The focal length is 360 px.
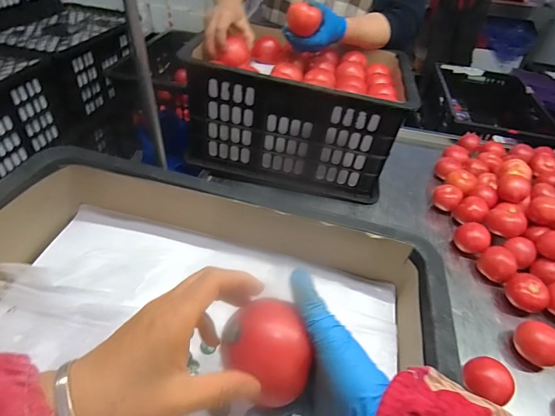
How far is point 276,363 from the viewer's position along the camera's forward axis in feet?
0.87

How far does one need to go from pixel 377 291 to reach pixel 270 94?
43.8cm

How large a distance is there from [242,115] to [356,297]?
0.47 metres

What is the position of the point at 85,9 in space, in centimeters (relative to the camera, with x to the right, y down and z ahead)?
(-71.7, -74.3, 132.8)

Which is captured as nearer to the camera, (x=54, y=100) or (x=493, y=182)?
(x=493, y=182)

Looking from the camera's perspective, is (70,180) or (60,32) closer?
(70,180)

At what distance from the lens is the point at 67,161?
0.43 metres

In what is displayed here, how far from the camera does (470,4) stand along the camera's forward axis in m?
2.27

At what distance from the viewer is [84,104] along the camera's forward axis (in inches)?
46.68

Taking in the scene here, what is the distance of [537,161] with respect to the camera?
953 millimetres

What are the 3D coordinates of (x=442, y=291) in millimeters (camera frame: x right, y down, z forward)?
(170, 86, 362)

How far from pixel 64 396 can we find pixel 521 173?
93.4cm

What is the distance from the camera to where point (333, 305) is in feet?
1.40

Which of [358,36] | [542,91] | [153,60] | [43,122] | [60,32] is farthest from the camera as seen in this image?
[542,91]

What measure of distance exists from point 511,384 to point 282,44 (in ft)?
2.74

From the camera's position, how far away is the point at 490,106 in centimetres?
160.9

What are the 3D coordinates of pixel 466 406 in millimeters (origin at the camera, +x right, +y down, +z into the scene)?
(121, 127, 228)

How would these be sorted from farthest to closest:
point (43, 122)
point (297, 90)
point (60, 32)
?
1. point (60, 32)
2. point (43, 122)
3. point (297, 90)

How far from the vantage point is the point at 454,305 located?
2.155 ft

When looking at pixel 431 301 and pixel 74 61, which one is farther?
pixel 74 61

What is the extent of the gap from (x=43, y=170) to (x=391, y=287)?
1.449ft

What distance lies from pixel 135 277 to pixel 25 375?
210 mm

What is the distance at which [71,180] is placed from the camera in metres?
0.45
